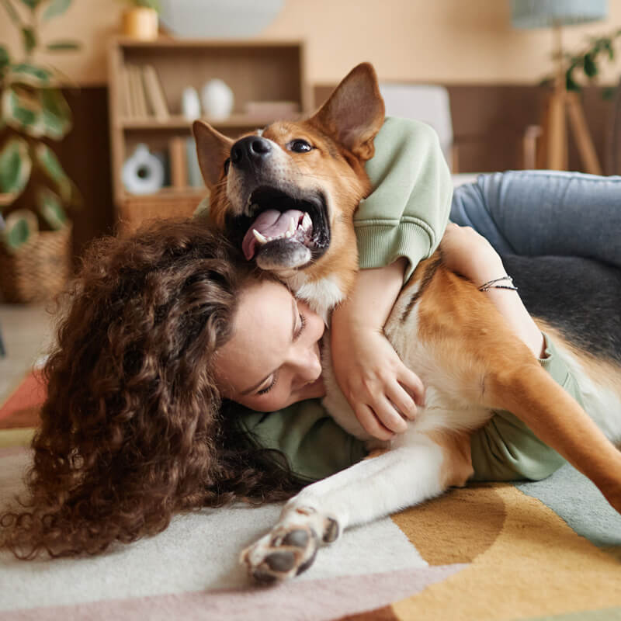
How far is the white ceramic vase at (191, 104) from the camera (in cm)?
471.9
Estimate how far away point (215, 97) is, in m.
4.723
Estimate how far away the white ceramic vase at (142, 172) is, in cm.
477.0
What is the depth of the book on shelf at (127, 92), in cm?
470.3
